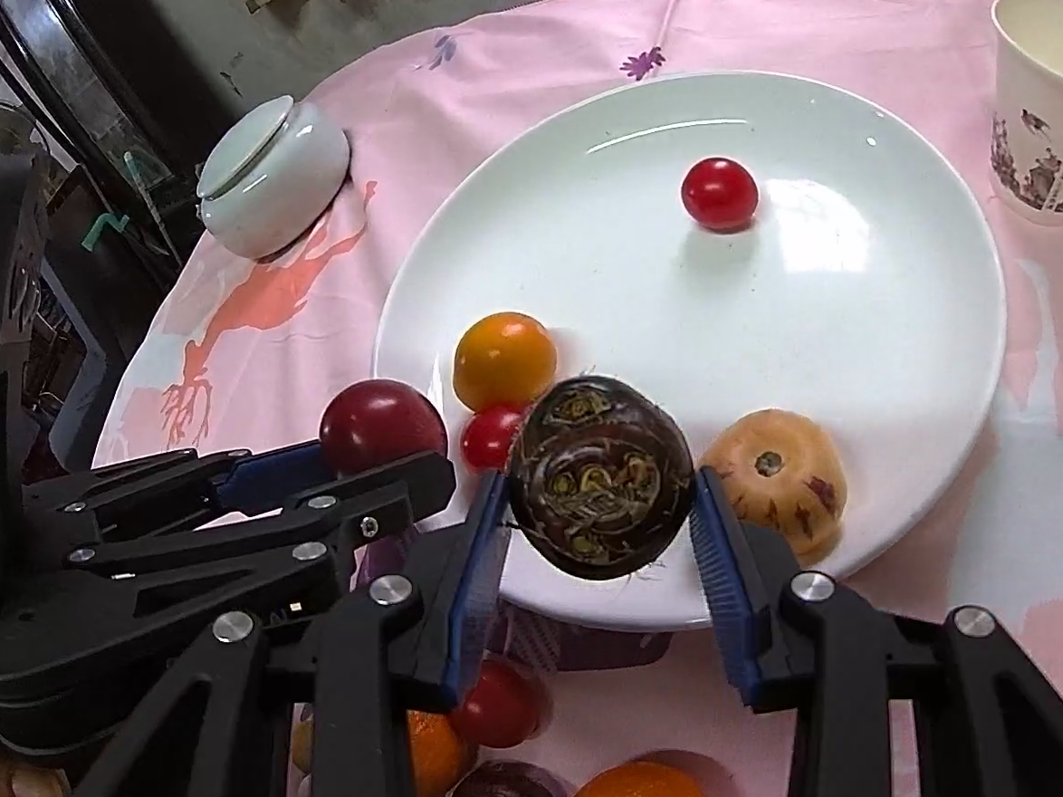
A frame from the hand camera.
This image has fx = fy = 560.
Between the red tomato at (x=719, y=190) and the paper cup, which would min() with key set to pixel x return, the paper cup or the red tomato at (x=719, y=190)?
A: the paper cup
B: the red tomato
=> B
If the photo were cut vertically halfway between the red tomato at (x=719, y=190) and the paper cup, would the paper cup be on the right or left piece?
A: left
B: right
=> B
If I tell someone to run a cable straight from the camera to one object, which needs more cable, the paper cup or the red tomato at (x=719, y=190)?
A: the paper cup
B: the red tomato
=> B
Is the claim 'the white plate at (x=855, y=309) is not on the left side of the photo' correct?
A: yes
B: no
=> A
